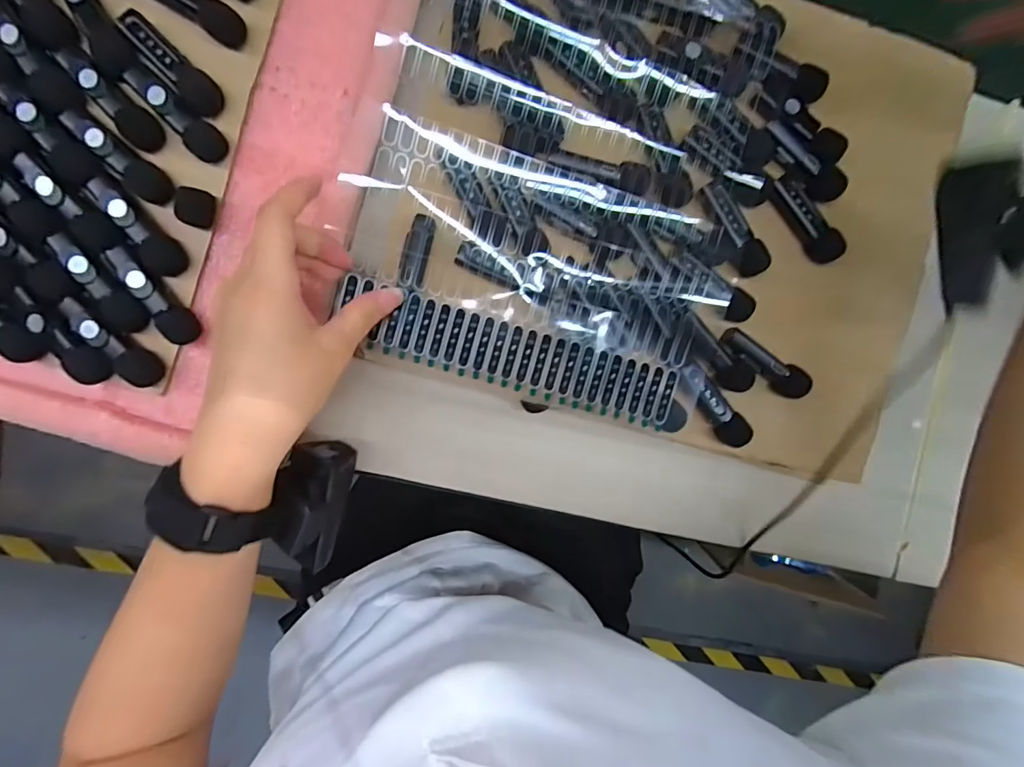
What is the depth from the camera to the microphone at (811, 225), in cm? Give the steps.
Edge pixels: (772, 180), (836, 260)
Actual span parallel to the image plane ≈ 6.5 cm
Span in the image = √((836 − 772)² + (260 − 180)²) = 102 px
Focal length ≈ 470 px
Distance from the camera = focal length × actual span ÷ span in the image = 470 × 6.5 ÷ 102 = 30.0 cm
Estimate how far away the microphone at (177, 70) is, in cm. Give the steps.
Edge pixels: (121, 14), (220, 113)
Actual span parallel to the image plane ≈ 8.0 cm
Span in the image = √((220 − 121)² + (113 − 14)²) = 140 px
Distance from the camera = focal length × actual span ÷ span in the image = 470 × 8.0 ÷ 140 = 26.9 cm
